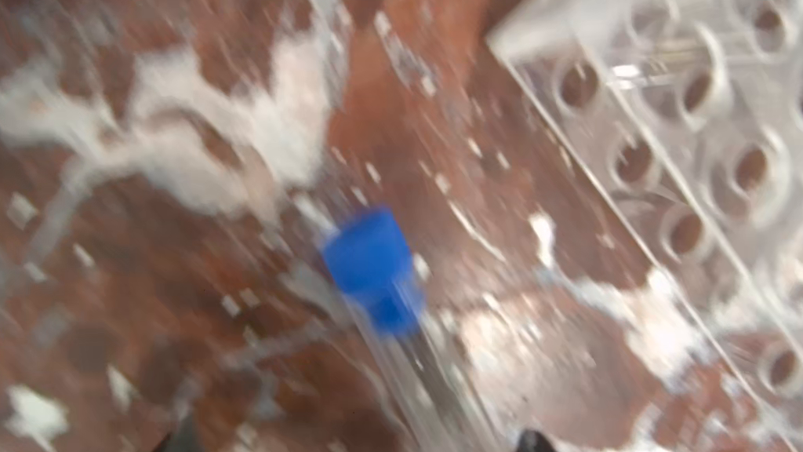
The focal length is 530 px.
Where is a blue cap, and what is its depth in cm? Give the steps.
Location: (368, 256)
Edges: (350, 221), (406, 333)
Size in the image = sqrt((406 - 350)^2 + (333 - 221)^2) = 125 px
Real size ≈ 2.5 cm
Depth = focal length * real size / size in the image = 530 * 2.5 / 125 = 10.6 cm
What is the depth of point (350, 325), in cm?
11.0
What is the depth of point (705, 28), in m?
0.11
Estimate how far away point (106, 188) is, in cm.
10.2
